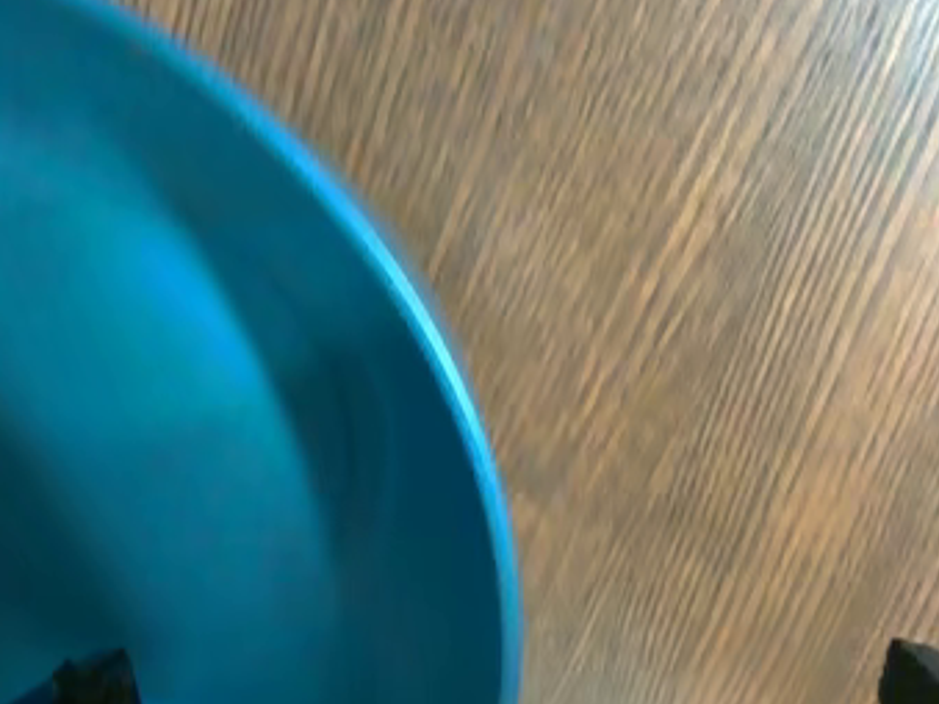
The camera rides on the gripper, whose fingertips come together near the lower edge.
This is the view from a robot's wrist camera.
Q: whats the distance gripper tips -> the blue bowl at x=42, y=417
A: 12.3 cm
